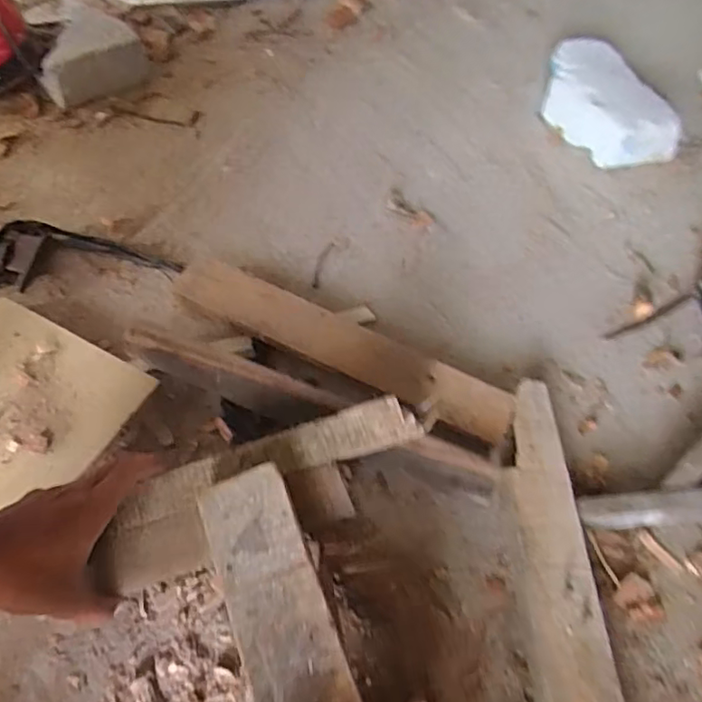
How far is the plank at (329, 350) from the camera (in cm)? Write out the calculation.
Endpoints: (184, 272), (509, 424)
True span: about 37.3 cm
Span in pixels = sqrt((509 - 184)^2 + (424 - 272)^2) = 359 px
Focal length: about 590 px
Depth = focal length * true span / span in pixels = 590 * 37.3 / 359 = 61.3 cm
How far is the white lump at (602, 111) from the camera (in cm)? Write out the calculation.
Endpoints: (555, 46), (670, 160)
True span: about 23.0 cm
Span in pixels = sqrt((670 - 555)^2 + (160 - 46)^2) = 162 px
Depth = focal length * true span / span in pixels = 590 * 23.0 / 162 = 83.8 cm
